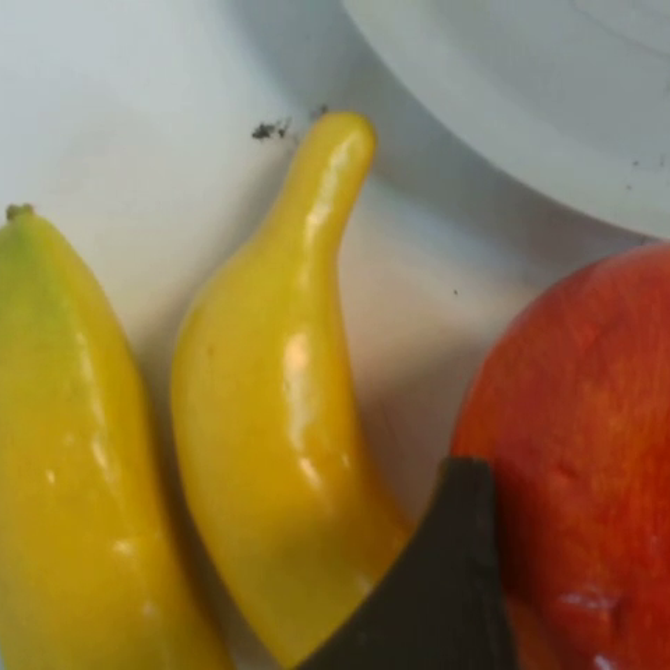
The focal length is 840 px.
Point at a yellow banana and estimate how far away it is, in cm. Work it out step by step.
Position in the image: (298, 519)
Opposite edges: (171, 402), (351, 386)
Apparent size = √((351 − 171)² + (402 − 386)²) = 181 px
Real size ≈ 3.2 cm
Depth = focal length × real size ÷ apparent size = 840 × 3.2 ÷ 181 = 14.9 cm
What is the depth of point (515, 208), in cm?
17.4
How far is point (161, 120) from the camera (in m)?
0.174
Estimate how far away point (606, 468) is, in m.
0.097
